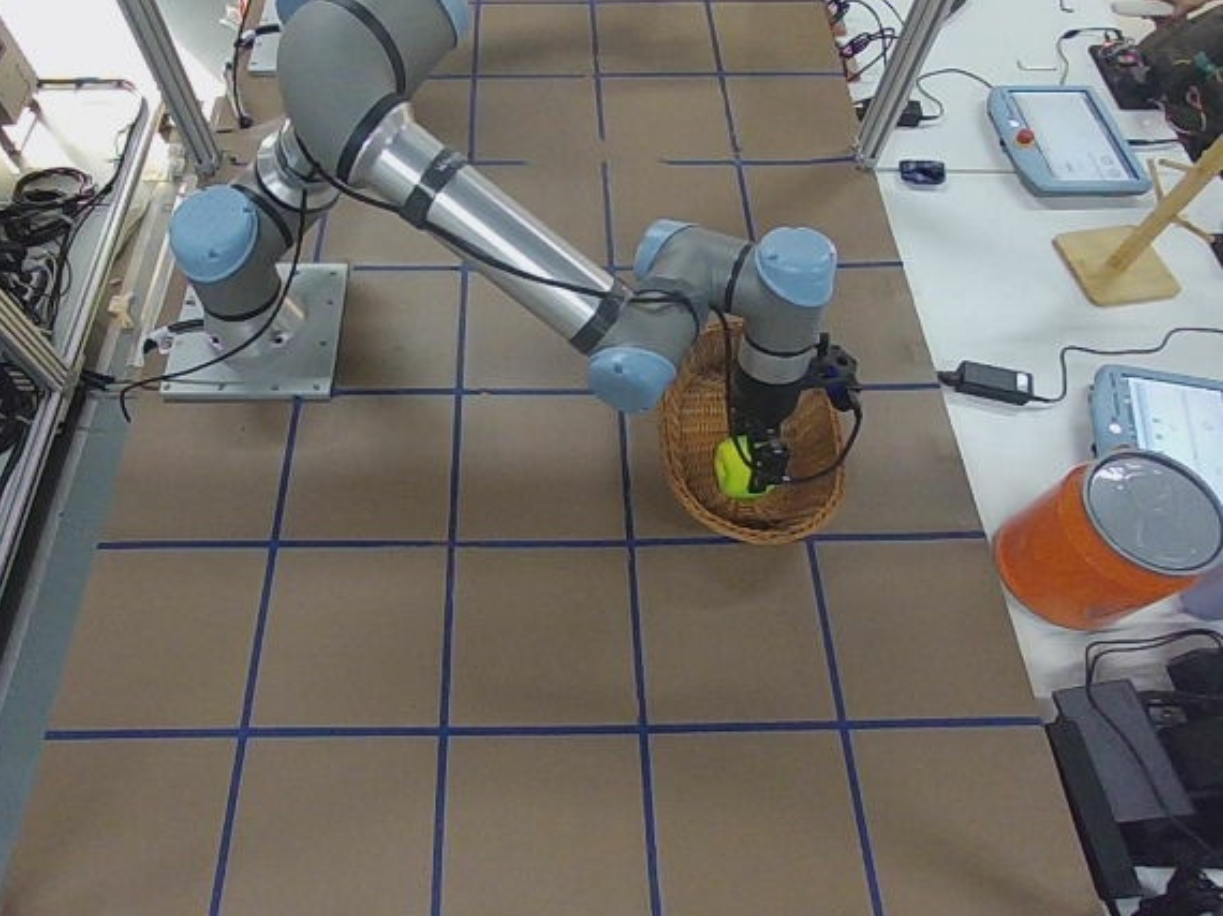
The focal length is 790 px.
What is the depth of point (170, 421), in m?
1.156
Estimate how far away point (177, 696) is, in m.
0.967
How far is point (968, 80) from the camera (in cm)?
164.7
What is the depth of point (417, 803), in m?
0.908
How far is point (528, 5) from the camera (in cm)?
165.8
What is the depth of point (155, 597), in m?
1.029
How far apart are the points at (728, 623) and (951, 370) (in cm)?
61.2
